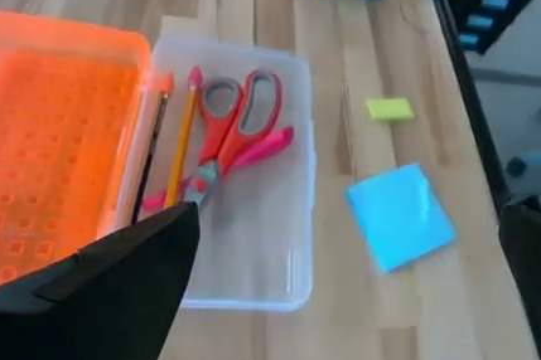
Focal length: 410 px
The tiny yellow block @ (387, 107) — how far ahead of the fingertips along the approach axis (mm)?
302 millimetres
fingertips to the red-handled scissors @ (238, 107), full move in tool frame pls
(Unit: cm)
8.1 centimetres to the left / 2.5 centimetres down / 23.9 centimetres forward
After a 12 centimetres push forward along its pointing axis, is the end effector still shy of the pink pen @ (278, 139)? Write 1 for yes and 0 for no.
1
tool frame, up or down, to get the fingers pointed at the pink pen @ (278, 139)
down
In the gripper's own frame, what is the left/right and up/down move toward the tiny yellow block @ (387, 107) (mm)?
54 millimetres to the right / 40 millimetres down
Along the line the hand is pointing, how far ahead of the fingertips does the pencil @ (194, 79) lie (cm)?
26.0 centimetres
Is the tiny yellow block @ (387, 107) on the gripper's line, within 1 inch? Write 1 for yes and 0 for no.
0
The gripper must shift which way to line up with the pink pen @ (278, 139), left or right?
left
